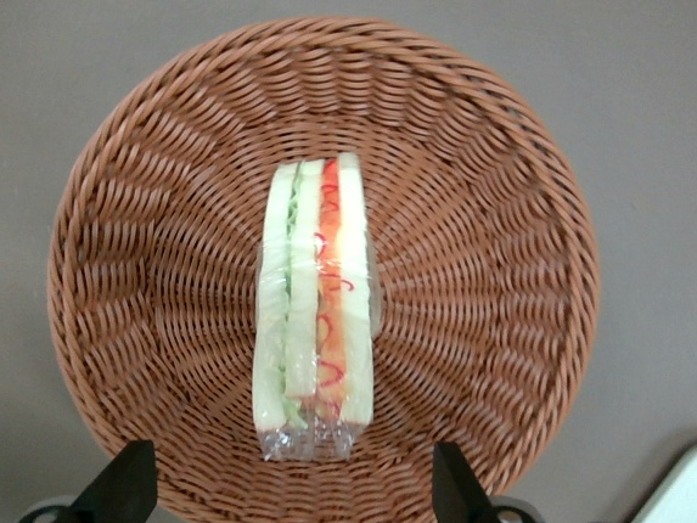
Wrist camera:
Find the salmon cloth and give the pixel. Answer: I'd need a view that shows the salmon cloth, and this one doesn't.
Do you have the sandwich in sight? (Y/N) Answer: Y
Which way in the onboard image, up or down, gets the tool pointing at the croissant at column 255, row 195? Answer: I can't see the croissant here.
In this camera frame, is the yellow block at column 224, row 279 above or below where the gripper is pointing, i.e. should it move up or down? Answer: There isn't a yellow block in this view.
